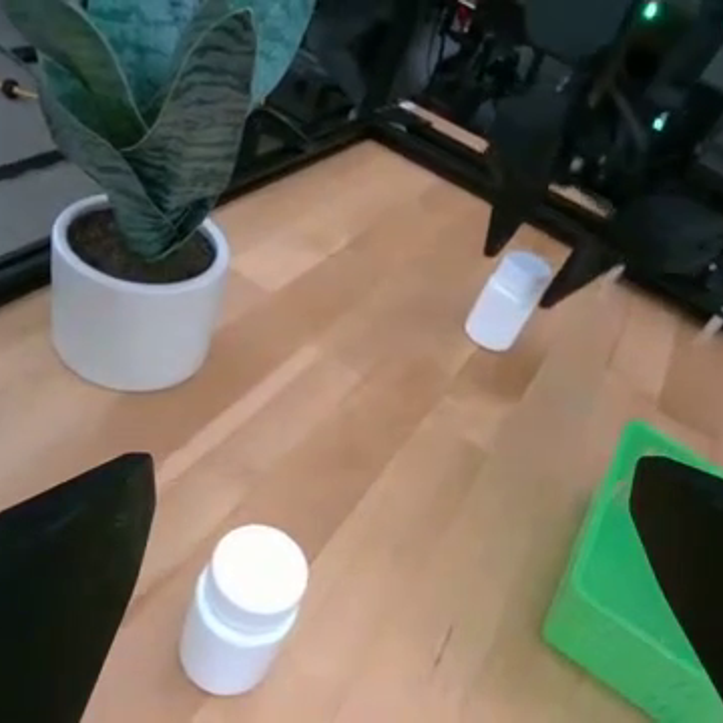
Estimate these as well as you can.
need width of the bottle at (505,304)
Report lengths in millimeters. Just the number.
40
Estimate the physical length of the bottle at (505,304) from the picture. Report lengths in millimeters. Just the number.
78
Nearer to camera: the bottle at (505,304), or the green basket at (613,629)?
green basket
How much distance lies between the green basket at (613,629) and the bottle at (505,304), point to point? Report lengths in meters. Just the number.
0.247
